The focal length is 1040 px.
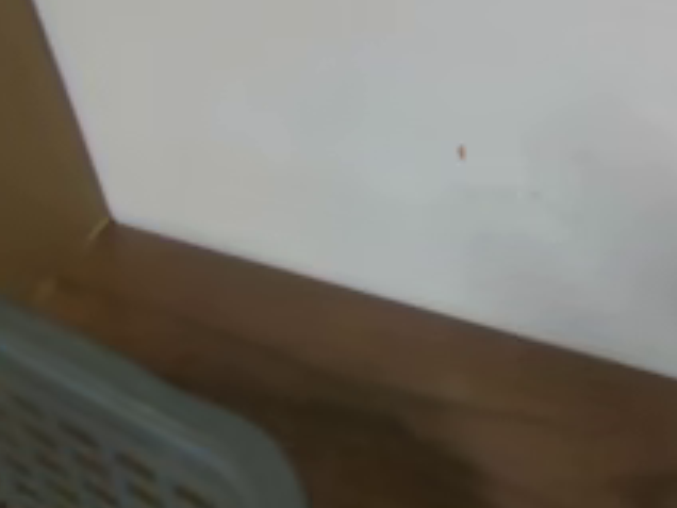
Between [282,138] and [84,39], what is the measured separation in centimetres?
17.3

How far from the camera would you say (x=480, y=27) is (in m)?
0.619

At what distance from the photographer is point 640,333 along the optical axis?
0.738 metres

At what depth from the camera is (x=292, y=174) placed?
0.797 meters

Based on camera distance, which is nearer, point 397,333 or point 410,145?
point 410,145

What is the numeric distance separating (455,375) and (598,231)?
167mm

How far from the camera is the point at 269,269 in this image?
0.889m

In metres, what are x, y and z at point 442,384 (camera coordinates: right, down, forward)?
(0.079, 0.097, 0.778)

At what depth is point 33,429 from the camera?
1.691 ft

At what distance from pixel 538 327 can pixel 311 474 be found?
20.1 cm

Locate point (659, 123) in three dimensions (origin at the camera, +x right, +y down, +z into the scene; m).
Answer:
(0.193, -0.078, 0.606)

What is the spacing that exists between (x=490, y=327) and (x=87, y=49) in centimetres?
37.7

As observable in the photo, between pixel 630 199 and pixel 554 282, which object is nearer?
pixel 630 199

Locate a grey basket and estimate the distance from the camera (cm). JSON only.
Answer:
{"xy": [81, 474], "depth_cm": 51.4}

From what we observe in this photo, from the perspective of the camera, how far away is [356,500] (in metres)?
0.720

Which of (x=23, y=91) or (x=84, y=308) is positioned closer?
(x=23, y=91)

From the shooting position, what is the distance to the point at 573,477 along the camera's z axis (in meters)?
0.707

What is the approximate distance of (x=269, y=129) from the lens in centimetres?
77.4
